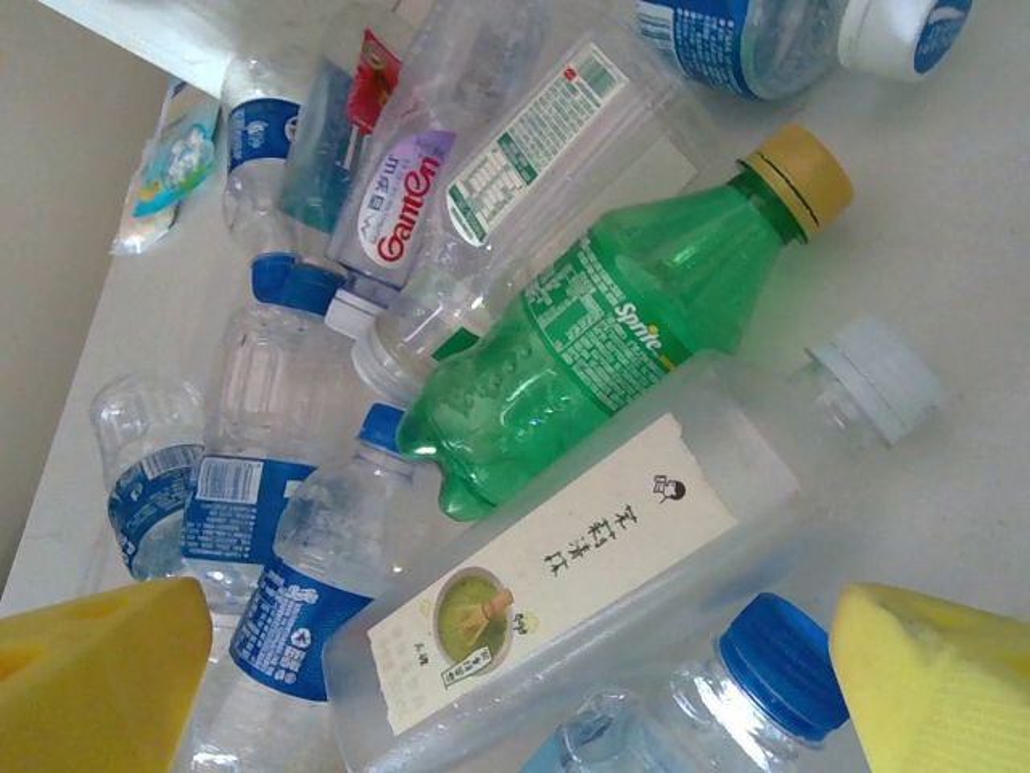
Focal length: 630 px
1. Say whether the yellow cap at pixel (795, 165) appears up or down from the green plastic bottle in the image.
Up.
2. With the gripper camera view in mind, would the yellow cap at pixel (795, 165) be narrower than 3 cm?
Yes.
